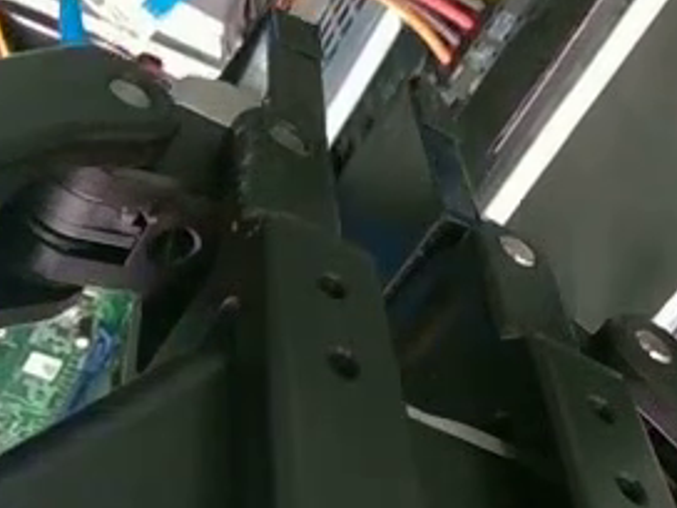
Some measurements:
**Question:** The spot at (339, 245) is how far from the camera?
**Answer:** 10.0cm, roughly.

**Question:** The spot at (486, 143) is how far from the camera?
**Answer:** 19.8cm, roughly.

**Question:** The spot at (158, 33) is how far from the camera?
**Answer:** 32.7cm, roughly.

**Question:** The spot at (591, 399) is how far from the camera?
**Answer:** 10.0cm, roughly.

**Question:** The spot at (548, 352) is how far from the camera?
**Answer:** 10.3cm, roughly.

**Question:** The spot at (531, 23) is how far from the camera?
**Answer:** 18.2cm, roughly.

